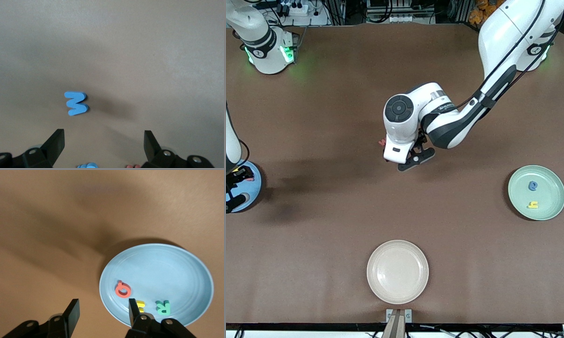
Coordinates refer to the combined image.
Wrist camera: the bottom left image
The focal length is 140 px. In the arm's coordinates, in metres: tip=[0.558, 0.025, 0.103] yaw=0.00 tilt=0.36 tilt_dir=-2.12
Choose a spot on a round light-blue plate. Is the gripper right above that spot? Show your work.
Round light-blue plate: pixel (168, 264)
Going straight down, the gripper lands at: (115, 266)
Gap right in the image ≈ 0.092 m
Gap up in the image ≈ 0.009 m
Image right, in the arm's axes = (cos(yaw), sin(yaw)) = (cos(0.00), sin(0.00)) = (1.000, 0.000)
Image up, in the arm's axes = (-sin(yaw), cos(yaw)) = (0.000, 1.000)
Move = gap right × image right + gap up × image up = 0.092 × (1.000, 0.000) + 0.009 × (0.000, 1.000) = (0.092, 0.009) m
New position = tip + move = (0.558, 0.025) + (0.092, 0.009) = (0.650, 0.034) m
Length of the move = √(0.092² + 0.009²) = 0.092 m
Lined up (within 0.02 m)? 0.092 ≥ 0.02, so no
